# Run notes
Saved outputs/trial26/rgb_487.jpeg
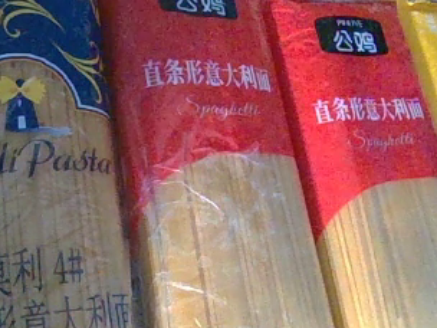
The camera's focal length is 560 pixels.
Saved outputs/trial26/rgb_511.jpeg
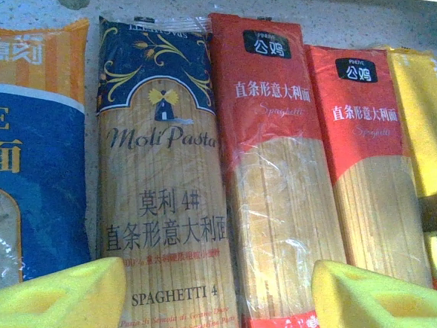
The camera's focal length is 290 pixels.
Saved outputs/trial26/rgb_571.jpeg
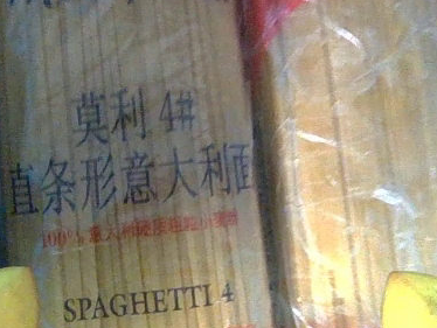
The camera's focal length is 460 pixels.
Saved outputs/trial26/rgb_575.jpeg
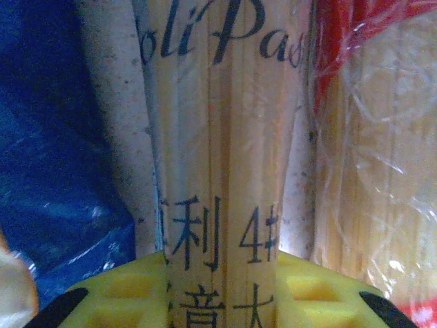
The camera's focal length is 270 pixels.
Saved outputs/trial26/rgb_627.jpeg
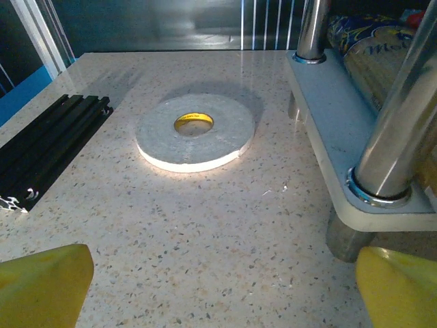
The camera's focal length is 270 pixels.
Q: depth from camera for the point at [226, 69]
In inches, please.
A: about 15.2 in
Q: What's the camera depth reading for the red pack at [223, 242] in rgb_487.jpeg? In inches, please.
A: about 8.5 in
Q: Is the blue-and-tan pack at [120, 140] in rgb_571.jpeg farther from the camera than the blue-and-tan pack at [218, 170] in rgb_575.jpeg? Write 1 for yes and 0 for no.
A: 1
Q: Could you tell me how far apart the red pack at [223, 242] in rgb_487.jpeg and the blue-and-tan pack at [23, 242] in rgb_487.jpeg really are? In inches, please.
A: about 3.0 in
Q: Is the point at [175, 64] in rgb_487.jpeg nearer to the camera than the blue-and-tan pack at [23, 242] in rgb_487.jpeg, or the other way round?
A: the blue-and-tan pack at [23, 242] in rgb_487.jpeg
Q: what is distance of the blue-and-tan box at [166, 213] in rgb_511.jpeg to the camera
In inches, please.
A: about 6.4 in
